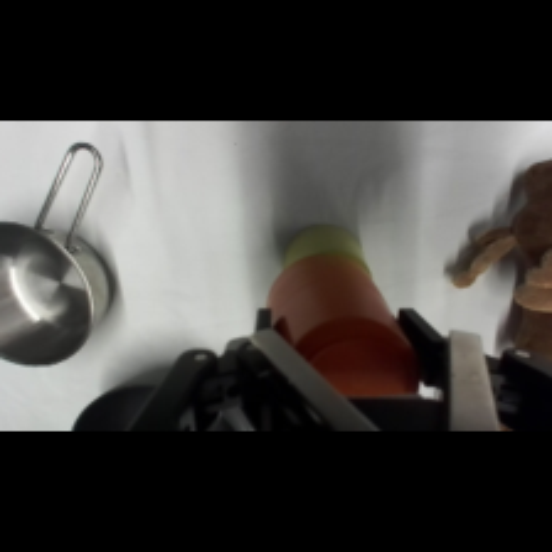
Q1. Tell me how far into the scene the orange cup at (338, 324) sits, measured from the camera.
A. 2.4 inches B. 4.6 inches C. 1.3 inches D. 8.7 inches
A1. B. 4.6 inches

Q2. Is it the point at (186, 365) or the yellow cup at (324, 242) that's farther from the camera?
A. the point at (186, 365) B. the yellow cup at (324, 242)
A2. B. the yellow cup at (324, 242)

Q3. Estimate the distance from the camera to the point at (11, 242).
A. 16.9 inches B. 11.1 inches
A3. B. 11.1 inches

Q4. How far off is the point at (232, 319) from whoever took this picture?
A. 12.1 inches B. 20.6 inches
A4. A. 12.1 inches

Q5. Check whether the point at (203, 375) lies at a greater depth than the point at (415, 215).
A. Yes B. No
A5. B. No

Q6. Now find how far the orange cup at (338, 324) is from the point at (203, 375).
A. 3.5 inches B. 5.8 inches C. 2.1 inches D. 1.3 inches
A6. C. 2.1 inches

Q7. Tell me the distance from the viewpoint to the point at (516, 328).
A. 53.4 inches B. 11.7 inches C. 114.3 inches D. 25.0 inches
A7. B. 11.7 inches

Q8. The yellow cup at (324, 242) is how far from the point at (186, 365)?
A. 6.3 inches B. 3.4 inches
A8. A. 6.3 inches

